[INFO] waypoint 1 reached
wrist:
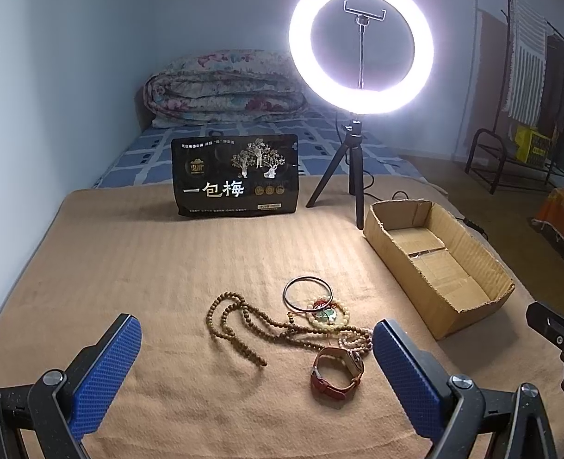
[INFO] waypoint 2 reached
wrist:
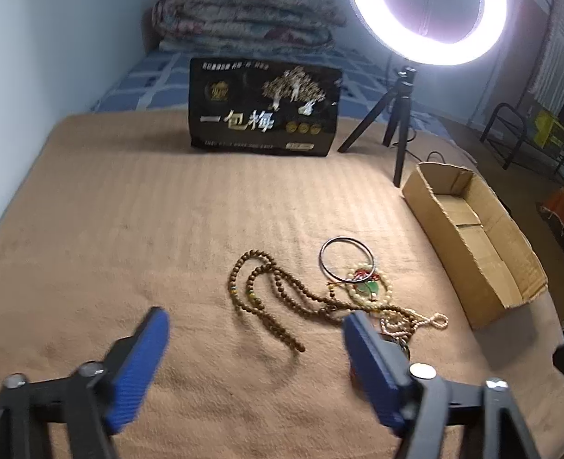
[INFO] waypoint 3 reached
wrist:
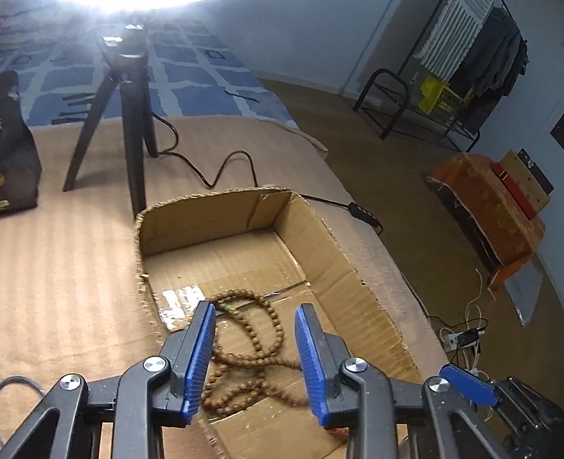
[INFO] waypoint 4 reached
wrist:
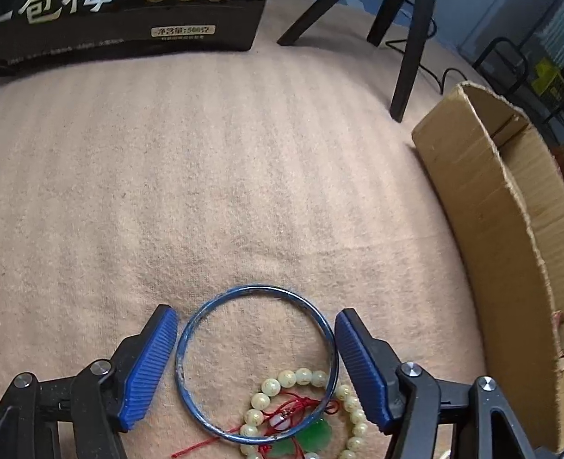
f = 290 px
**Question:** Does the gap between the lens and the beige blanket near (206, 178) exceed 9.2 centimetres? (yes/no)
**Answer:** yes

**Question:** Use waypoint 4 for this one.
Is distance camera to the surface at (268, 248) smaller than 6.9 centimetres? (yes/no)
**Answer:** no

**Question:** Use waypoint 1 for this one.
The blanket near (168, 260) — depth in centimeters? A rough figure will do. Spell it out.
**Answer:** forty-three centimetres

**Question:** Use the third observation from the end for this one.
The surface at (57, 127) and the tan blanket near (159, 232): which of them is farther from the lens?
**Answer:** the surface at (57, 127)

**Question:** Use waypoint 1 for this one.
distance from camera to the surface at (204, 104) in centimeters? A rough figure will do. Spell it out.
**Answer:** one hundred ten centimetres

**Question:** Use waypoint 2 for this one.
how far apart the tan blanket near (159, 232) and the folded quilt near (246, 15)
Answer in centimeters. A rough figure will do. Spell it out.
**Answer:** ninety-eight centimetres

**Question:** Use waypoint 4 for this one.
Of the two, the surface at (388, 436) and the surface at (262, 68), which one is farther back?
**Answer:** the surface at (262, 68)

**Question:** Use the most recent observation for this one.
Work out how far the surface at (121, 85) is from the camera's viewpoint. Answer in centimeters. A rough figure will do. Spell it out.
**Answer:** fifteen centimetres

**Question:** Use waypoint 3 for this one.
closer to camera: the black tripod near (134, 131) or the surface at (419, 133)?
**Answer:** the black tripod near (134, 131)

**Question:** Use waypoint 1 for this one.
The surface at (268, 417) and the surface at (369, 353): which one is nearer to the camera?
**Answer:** the surface at (268, 417)

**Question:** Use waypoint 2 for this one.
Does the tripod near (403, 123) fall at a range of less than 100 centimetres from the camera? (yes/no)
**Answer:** yes

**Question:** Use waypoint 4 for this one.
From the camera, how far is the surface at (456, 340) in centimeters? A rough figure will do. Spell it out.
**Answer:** fourteen centimetres

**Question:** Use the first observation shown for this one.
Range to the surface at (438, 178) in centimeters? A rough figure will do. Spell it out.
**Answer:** one hundred seventy-two centimetres

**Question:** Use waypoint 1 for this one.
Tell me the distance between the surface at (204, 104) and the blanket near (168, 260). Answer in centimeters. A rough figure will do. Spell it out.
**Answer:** ninety centimetres

